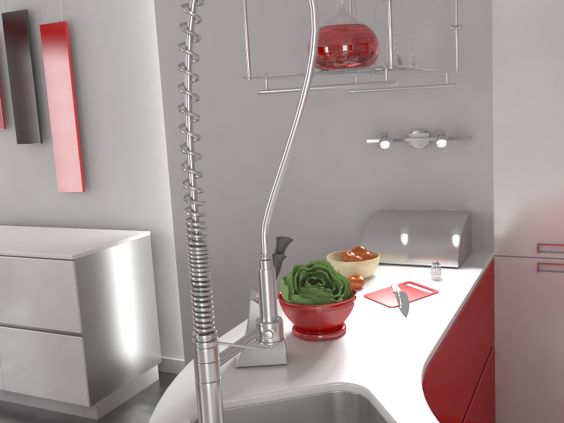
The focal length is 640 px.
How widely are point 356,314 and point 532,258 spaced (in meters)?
1.04

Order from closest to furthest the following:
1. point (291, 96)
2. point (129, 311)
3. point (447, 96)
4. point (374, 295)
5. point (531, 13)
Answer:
point (374, 295) → point (531, 13) → point (447, 96) → point (291, 96) → point (129, 311)

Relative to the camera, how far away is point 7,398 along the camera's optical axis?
360 centimetres

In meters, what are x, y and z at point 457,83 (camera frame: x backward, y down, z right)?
(-2.65, -0.54, 0.74)

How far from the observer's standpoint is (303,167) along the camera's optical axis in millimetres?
3028

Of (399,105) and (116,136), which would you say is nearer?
(399,105)

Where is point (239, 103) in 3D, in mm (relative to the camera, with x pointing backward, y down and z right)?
(-3119, -530, -206)

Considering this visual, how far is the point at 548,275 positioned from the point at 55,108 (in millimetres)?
2888

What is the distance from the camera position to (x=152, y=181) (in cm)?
369

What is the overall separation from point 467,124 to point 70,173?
2391 millimetres

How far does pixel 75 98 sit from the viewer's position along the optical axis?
384 cm

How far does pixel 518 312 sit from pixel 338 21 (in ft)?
5.13

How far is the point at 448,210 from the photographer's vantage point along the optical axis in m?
2.76

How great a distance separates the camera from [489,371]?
104 inches

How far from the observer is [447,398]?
1.87 m

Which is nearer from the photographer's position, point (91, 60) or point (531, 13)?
point (531, 13)

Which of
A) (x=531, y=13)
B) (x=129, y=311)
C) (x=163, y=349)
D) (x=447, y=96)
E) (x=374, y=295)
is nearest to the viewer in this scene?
(x=374, y=295)

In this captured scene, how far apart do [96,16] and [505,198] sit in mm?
2483

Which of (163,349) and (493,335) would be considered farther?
(163,349)

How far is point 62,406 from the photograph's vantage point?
342cm

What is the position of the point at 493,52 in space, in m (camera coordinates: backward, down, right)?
(-2.57, -0.65, 0.86)

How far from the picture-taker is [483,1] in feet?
8.38

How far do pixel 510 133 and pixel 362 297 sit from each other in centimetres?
99
